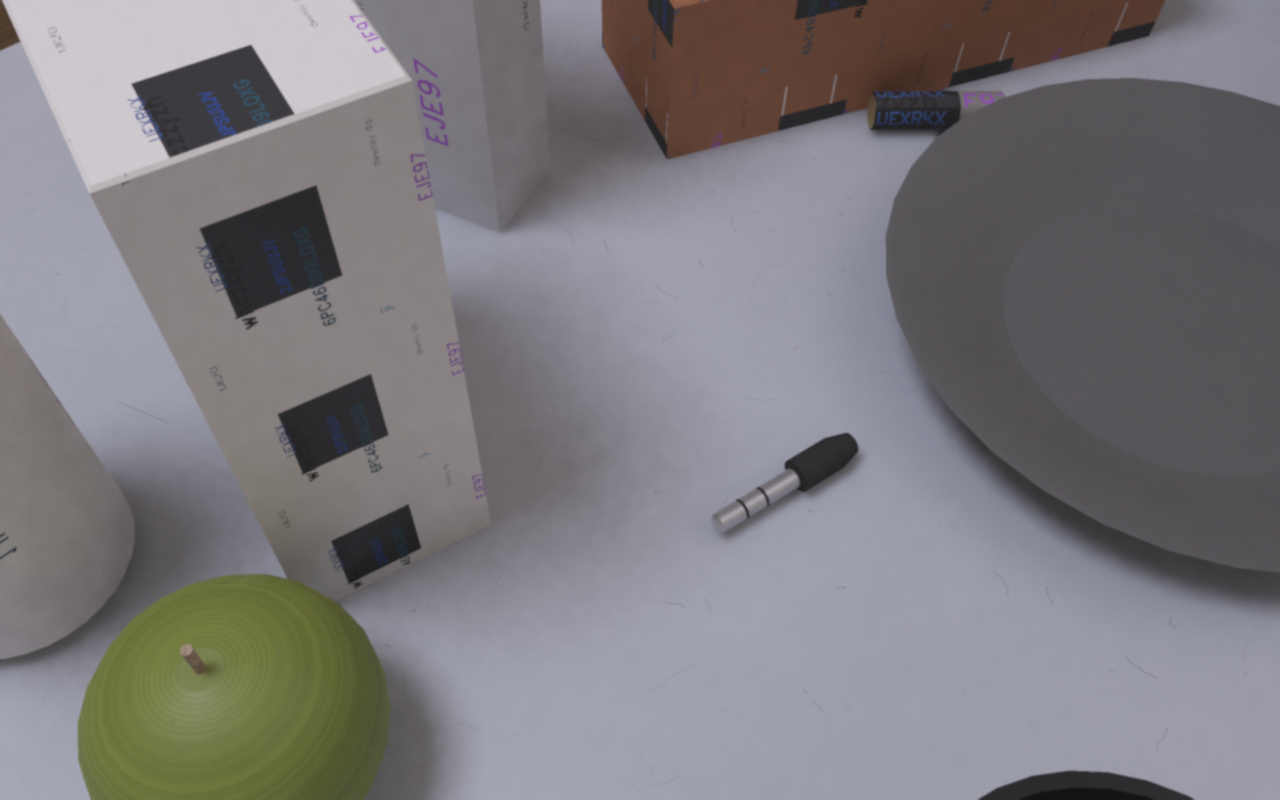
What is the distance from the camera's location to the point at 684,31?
0.385 m

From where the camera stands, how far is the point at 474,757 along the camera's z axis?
0.300 m

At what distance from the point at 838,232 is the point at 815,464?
10.7 centimetres

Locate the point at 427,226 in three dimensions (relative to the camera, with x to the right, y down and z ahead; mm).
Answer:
(-44, -36, 235)

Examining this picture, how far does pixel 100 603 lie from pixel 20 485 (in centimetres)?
5.8

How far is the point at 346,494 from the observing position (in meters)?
0.289

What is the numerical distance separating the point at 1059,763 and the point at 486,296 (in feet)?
0.744

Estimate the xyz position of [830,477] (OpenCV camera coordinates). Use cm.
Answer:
(5.8, 2.4, 35.2)

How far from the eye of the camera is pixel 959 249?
0.392 metres

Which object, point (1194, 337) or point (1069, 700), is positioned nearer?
point (1069, 700)

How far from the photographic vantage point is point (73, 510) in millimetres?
292

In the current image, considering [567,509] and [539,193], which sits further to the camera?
[539,193]

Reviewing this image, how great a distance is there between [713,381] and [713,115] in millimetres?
110

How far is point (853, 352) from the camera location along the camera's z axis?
14.96 inches

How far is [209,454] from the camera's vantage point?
35.2 cm

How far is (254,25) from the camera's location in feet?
0.699

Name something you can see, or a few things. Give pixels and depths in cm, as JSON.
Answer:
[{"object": "battery", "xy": [924, 108], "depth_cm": 43.2}]

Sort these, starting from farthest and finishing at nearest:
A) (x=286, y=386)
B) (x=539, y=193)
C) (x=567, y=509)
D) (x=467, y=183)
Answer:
(x=539, y=193)
(x=467, y=183)
(x=567, y=509)
(x=286, y=386)
